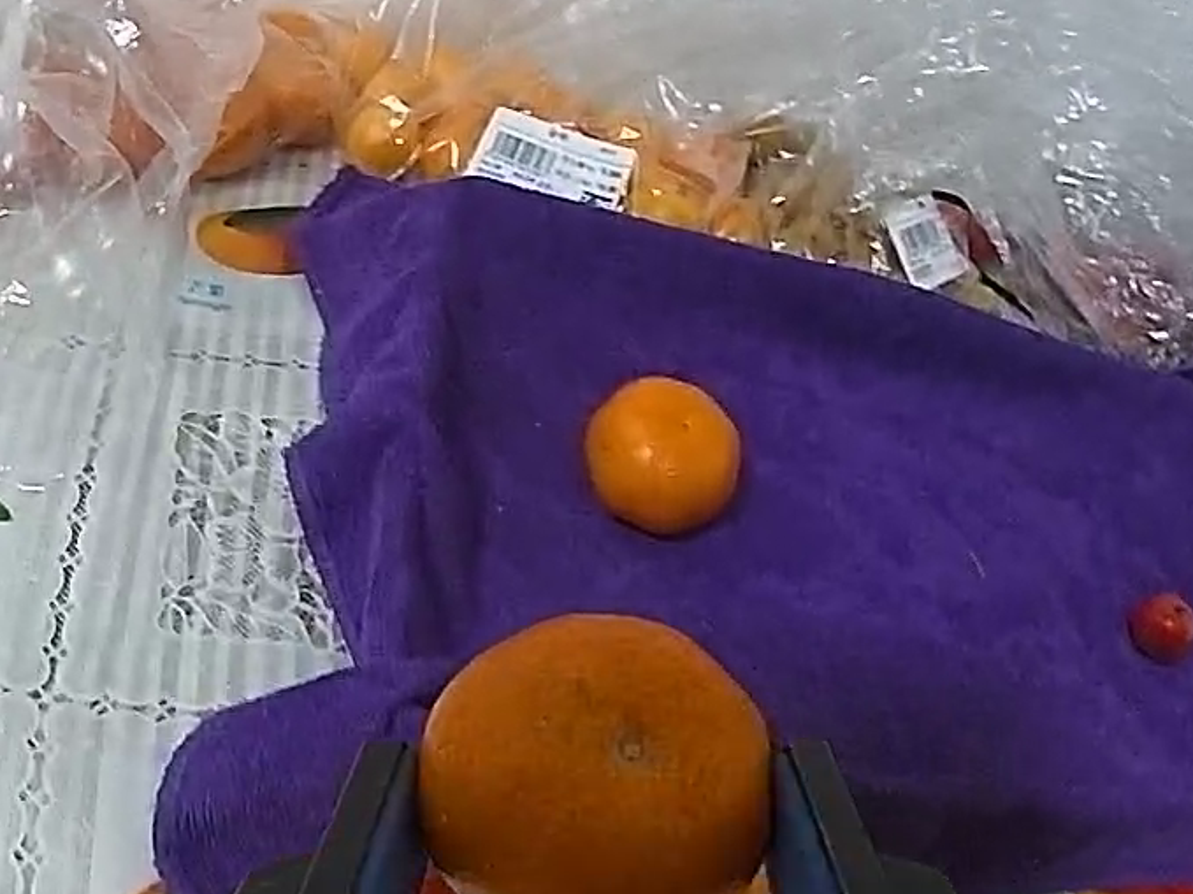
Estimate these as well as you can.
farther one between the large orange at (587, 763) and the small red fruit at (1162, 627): small red fruit
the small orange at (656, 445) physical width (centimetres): 4
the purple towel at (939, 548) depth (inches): 13
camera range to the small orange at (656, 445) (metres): 0.28
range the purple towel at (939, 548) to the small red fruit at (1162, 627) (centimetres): 9
